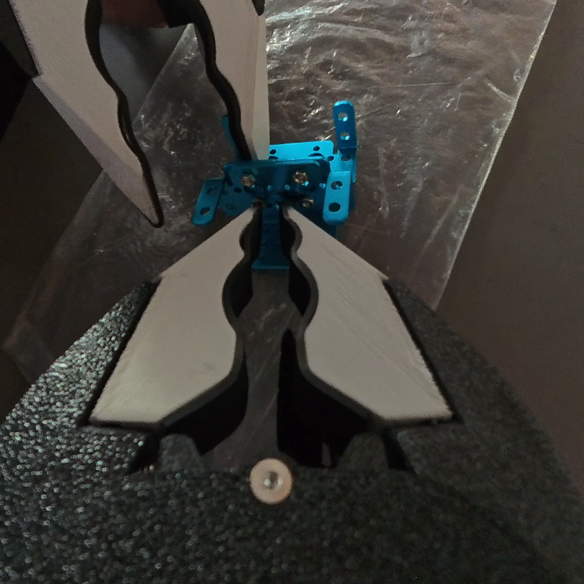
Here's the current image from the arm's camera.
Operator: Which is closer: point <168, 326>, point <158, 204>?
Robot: point <168, 326>
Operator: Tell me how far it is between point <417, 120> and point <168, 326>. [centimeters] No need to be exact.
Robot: 15 cm
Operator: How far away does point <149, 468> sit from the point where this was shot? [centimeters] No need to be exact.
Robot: 6 cm
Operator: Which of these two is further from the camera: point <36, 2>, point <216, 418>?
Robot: point <36, 2>
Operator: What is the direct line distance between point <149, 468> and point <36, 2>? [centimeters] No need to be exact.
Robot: 14 cm
